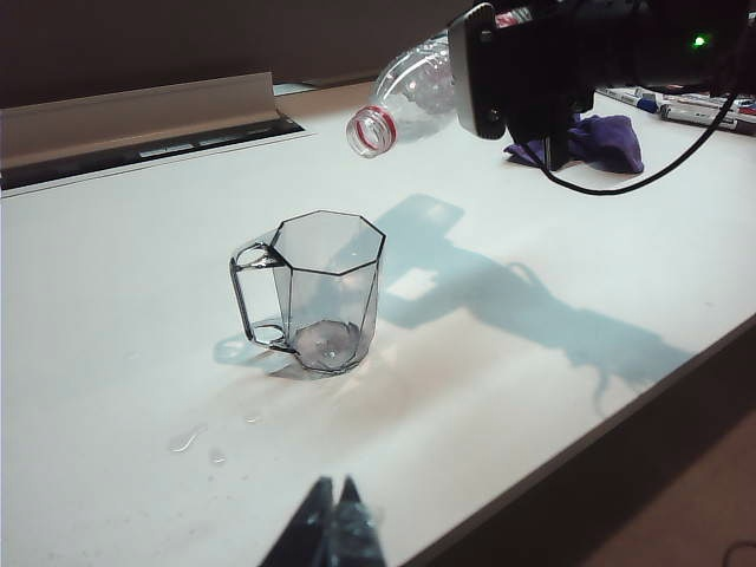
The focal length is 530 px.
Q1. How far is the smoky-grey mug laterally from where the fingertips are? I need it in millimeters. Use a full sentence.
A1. The arm's lateral step to align the jaws with the smoky-grey mug is 39 mm left.

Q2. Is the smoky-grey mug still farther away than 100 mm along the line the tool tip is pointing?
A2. yes

